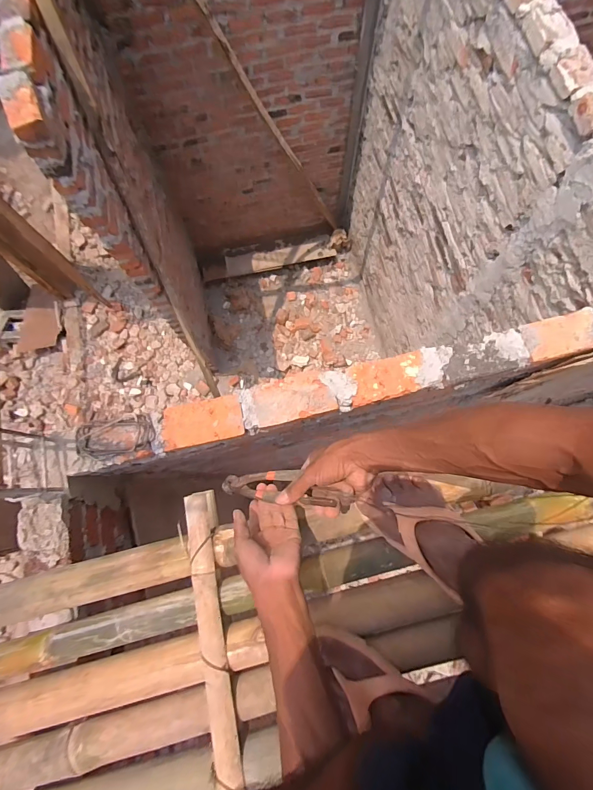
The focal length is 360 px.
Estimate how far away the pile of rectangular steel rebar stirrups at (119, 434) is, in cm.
68.9
